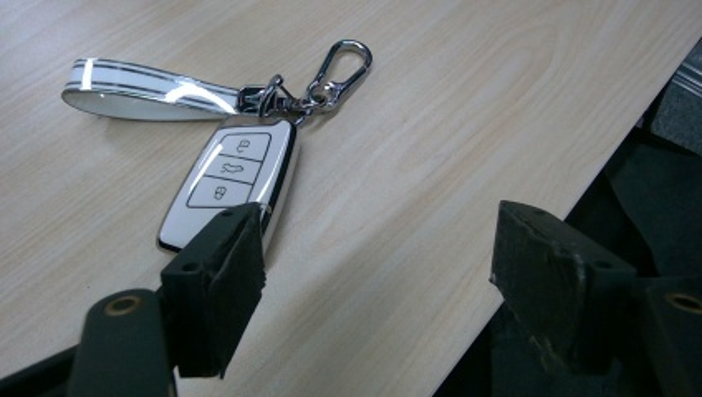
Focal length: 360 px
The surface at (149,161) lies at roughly 0.156 meters from the camera.
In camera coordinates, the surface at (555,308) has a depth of 0.072 meters.
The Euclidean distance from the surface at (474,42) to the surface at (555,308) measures 0.158 meters.
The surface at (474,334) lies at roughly 0.131 meters from the camera.
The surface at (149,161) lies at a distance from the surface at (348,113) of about 0.090 meters.
